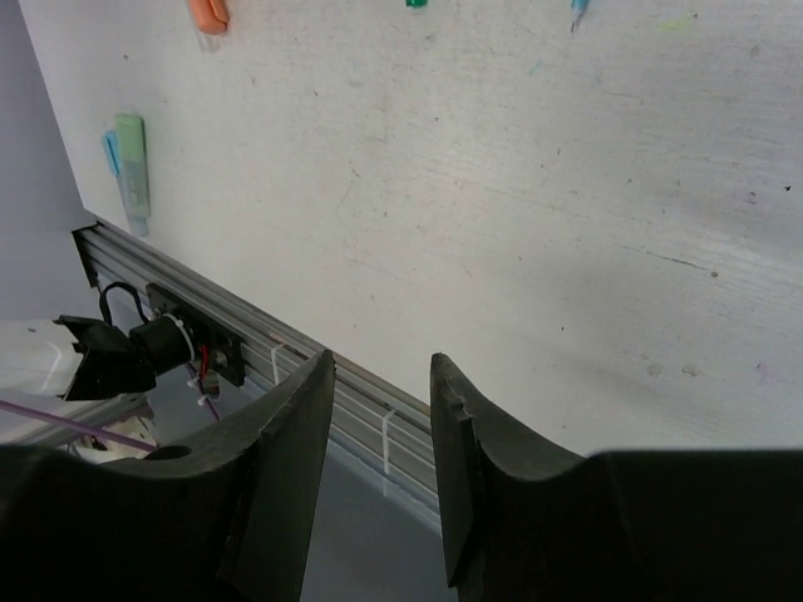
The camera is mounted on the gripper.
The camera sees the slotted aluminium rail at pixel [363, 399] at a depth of 41.9 cm.
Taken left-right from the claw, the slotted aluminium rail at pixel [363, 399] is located 2.7 cm left.
